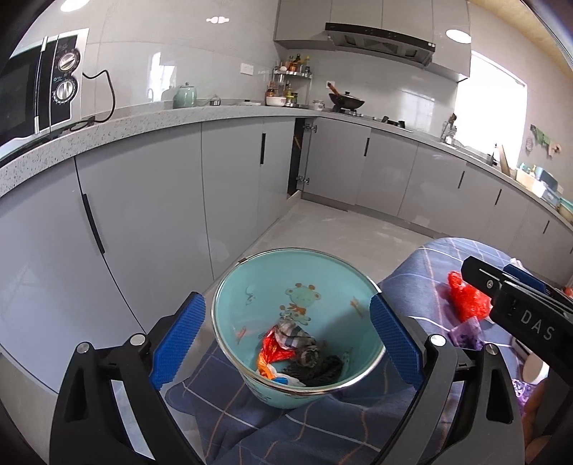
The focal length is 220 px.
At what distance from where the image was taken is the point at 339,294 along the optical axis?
0.349 meters

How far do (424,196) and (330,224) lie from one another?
824 millimetres

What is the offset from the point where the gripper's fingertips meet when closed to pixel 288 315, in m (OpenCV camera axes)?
(0.004, 0.123, 0.284)

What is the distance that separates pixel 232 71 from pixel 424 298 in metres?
1.743

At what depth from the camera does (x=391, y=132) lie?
1.394 meters

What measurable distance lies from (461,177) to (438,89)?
3.210 ft

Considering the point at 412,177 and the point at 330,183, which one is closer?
the point at 412,177

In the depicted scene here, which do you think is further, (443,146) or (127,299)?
(443,146)

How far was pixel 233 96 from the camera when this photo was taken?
4.609 feet

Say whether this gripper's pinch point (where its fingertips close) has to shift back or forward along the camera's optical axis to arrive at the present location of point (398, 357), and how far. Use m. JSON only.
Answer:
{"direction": "back", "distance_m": 0.059}

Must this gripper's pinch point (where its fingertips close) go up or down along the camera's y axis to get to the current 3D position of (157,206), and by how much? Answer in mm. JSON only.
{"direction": "up", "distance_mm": 113}

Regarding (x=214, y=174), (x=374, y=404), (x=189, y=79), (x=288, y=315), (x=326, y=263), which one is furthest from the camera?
(x=189, y=79)

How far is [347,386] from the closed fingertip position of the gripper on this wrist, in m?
0.131

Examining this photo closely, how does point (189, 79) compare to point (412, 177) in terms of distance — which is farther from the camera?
point (412, 177)

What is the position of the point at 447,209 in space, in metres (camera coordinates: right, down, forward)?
(1.327, -0.209, 1.469)

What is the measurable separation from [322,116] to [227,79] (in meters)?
0.775

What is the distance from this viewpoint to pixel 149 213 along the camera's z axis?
0.506 metres

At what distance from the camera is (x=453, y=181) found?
134.0 cm

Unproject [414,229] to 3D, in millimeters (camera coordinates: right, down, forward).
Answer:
(1108, -48, 1688)

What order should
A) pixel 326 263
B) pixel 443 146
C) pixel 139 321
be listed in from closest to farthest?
pixel 326 263 → pixel 139 321 → pixel 443 146

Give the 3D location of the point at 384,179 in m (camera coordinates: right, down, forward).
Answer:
(0.775, -0.440, 1.599)

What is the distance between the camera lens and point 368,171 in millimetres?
1616

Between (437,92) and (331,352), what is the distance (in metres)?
2.372

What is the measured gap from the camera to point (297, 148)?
5.785ft

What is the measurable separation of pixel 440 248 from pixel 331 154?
1465 mm

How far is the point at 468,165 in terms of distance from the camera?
121.9cm

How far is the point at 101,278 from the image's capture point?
0.392m
